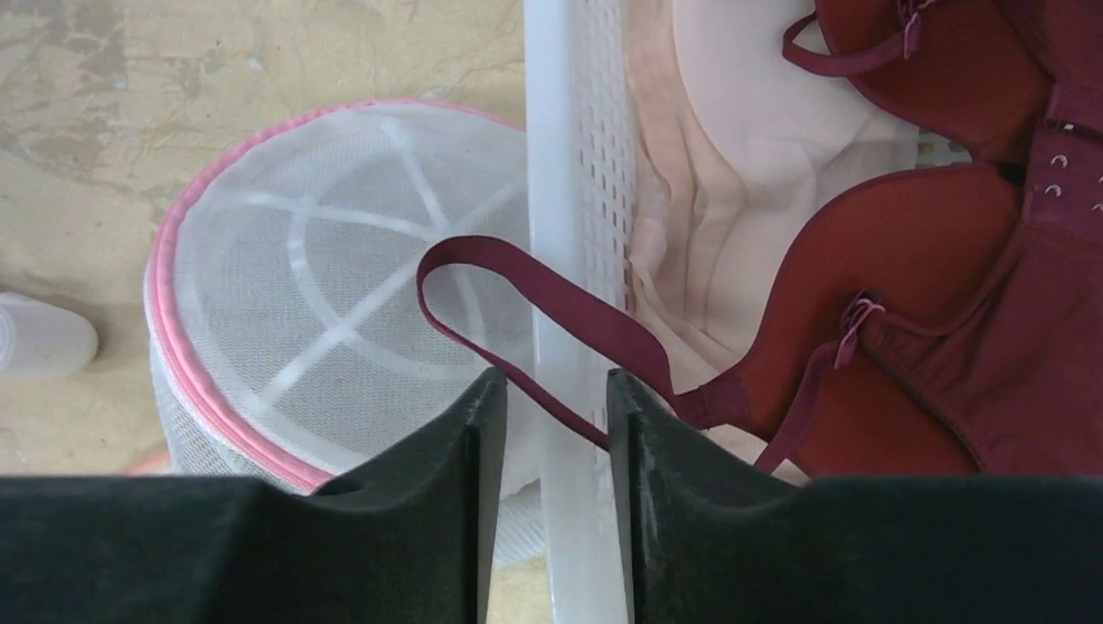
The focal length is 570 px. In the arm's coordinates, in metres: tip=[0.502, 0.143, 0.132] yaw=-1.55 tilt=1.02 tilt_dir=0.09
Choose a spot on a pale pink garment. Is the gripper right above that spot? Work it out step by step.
Pale pink garment: pixel (764, 135)
Spot straight below the gripper: (560, 379)
Error right in the image ≈ 0.077 m
Error up in the image ≈ 0.103 m
Image right, in the arm's axes = (cos(yaw), sin(yaw)) = (cos(-1.55), sin(-1.55)) = (0.021, -1.000)
Image up, in the arm's axes = (-sin(yaw), cos(yaw)) = (1.000, 0.021)
Move = error right × image right + error up × image up = 0.077 × (0.021, -1.000) + 0.103 × (1.000, 0.021) = (0.105, -0.075) m
New position = tip + move = (0.502, 0.143) + (0.105, -0.075) = (0.607, 0.068) m
Distance to move = √(0.105² + (-0.075)²) = 0.129 m
Lined up (within 0.02 m)? 0.129 ≥ 0.02, so no
